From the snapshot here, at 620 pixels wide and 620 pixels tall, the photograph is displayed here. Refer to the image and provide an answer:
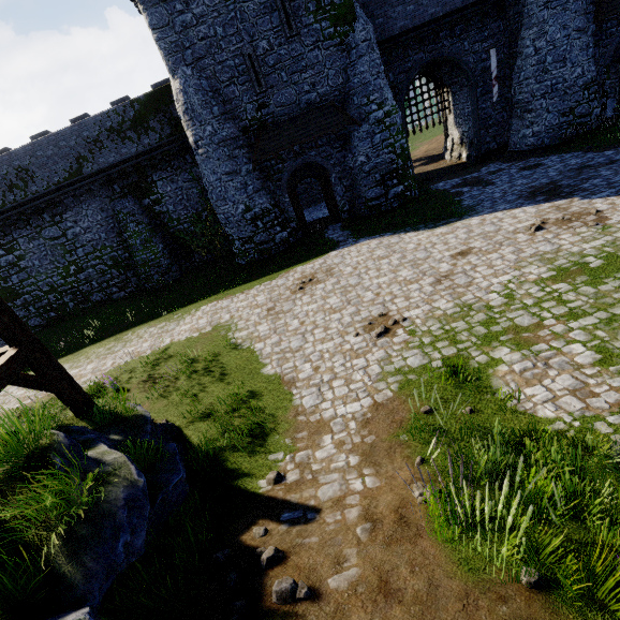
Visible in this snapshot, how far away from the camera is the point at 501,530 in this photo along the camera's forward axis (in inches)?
171

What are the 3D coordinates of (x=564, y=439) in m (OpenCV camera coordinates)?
(4.03, 2.05, 5.46)

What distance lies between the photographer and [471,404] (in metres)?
6.90

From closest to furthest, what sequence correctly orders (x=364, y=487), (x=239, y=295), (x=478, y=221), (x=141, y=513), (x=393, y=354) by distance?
(x=141, y=513), (x=364, y=487), (x=393, y=354), (x=478, y=221), (x=239, y=295)

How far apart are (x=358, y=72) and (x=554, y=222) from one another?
13.0 metres

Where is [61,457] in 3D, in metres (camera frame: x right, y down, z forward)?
(-3.37, 2.00, 4.49)

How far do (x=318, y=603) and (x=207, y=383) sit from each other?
7.71 metres

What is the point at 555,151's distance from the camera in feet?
65.4

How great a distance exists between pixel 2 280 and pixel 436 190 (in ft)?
96.2

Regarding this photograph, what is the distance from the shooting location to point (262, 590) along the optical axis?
4039 mm

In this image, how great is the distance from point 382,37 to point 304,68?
6.09m

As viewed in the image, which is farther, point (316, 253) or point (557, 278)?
point (316, 253)

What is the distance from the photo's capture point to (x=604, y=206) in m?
11.9

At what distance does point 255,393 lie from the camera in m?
9.43

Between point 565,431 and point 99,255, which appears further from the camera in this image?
point 99,255

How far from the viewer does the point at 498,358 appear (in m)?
7.65

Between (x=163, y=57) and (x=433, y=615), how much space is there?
2259cm

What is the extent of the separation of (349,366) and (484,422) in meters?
3.51

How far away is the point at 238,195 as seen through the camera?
63.9 ft

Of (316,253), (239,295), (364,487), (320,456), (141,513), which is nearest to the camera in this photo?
(141,513)

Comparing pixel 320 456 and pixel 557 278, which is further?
pixel 557 278

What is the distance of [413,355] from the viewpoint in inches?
341

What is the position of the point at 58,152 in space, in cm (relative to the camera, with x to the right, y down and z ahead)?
(-1491, -927, 2031)
